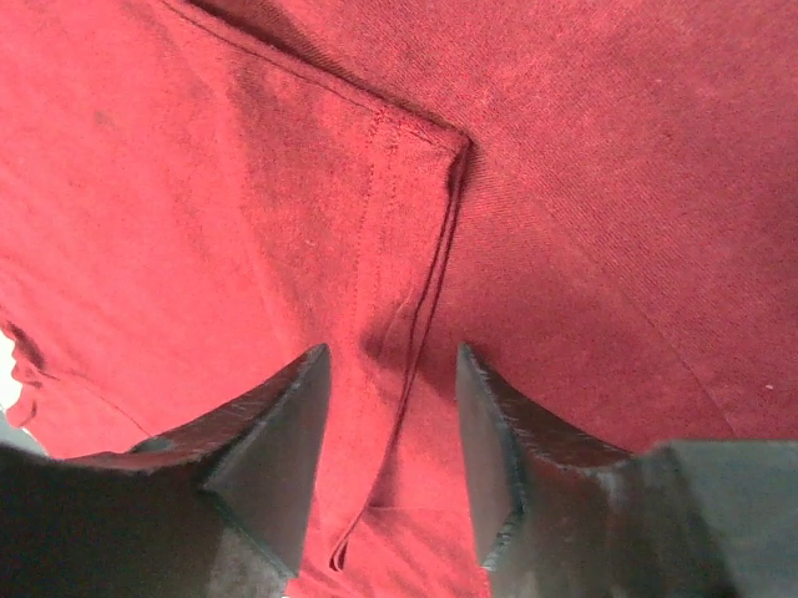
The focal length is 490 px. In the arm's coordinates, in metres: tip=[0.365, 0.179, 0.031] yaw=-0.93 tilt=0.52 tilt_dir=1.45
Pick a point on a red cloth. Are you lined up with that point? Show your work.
Red cloth: pixel (222, 206)
Spot straight below the gripper: (405, 338)
Error right in the image ≈ -0.066 m
Error up in the image ≈ 0.037 m
Image right, in the arm's axes = (cos(yaw), sin(yaw)) = (cos(-0.93), sin(-0.93)) = (0.598, -0.802)
Image up, in the arm's axes = (-sin(yaw), cos(yaw)) = (0.802, 0.598)
Move = error right × image right + error up × image up = -0.066 × (0.598, -0.802) + 0.037 × (0.802, 0.598) = (-0.010, 0.075) m
New position = tip + move = (0.365, 0.179) + (-0.010, 0.075) = (0.355, 0.254) m
Distance to move = √((-0.010)² + 0.075²) = 0.076 m
Lined up (within 0.02 m)? 0.076 ≥ 0.02, so no
